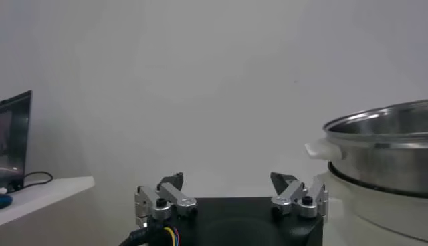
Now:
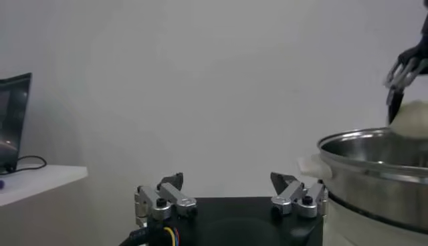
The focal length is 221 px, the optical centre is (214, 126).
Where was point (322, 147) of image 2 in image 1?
[329, 129]
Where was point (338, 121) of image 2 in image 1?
[341, 107]
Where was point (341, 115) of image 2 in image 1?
[343, 101]
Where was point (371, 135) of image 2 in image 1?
[377, 115]
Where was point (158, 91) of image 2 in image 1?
[158, 95]
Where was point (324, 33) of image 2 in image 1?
[316, 20]
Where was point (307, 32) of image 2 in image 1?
[300, 21]
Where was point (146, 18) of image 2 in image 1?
[139, 25]
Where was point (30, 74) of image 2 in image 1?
[30, 92]
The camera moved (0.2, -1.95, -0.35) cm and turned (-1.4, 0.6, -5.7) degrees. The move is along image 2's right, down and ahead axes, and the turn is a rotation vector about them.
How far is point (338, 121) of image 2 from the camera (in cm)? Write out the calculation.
In image 1: (341, 107)
Lens distortion: small
With the camera's turn undone = (341, 107) rotated by (1.4, -0.6, 5.7) degrees = (340, 114)
Shift in y = 114 - 121 = -7 px, too small to triangulate
Depth ~ 61.8 cm
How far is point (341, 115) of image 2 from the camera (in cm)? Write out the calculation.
In image 1: (343, 101)
Lens distortion: small
With the camera's turn undone = (343, 101) rotated by (1.4, -0.6, 5.7) degrees = (342, 108)
Shift in y = 108 - 115 = -7 px, too small to triangulate
Depth ~ 61.5 cm
